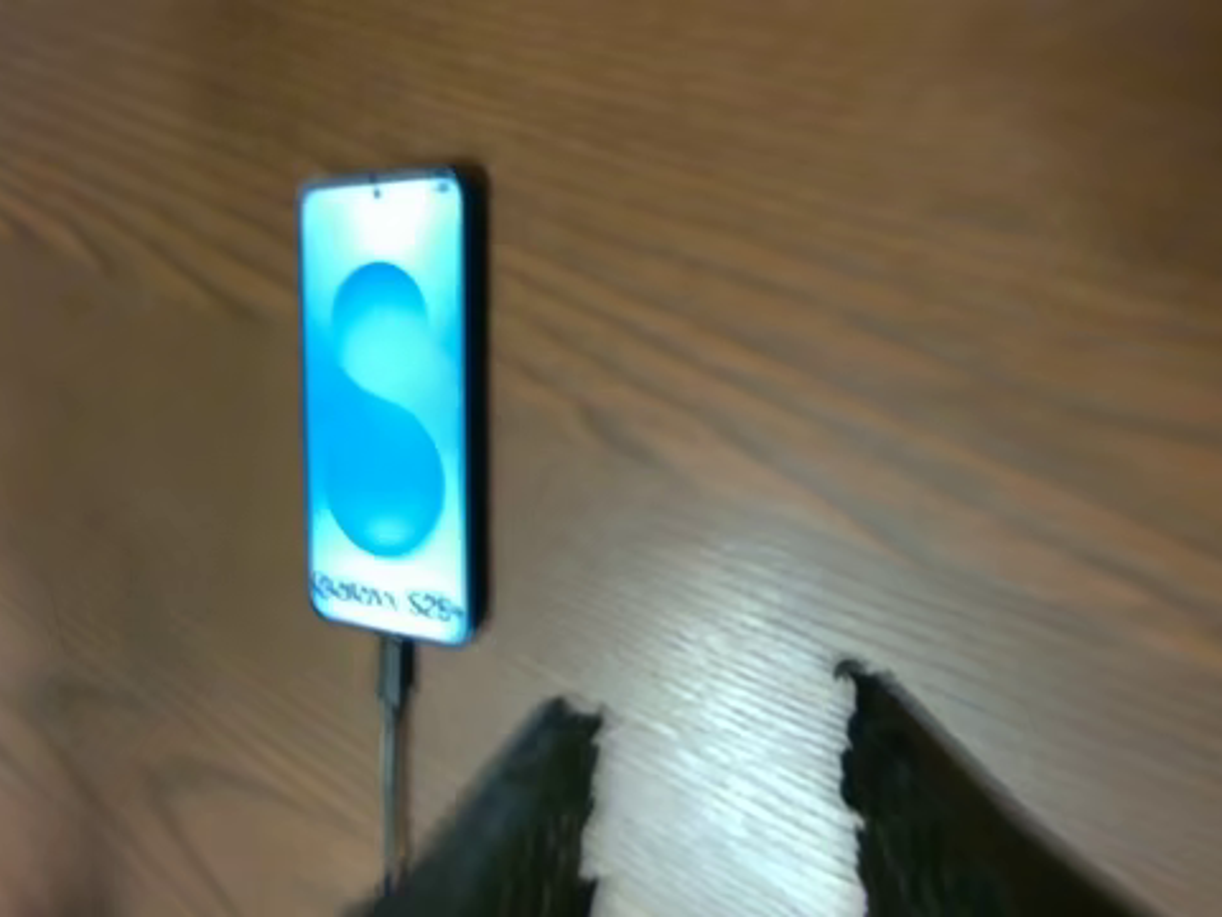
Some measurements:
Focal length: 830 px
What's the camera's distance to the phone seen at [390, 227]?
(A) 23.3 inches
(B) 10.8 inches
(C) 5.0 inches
B

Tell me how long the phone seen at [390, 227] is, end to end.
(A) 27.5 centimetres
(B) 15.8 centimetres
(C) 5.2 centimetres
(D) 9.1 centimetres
B

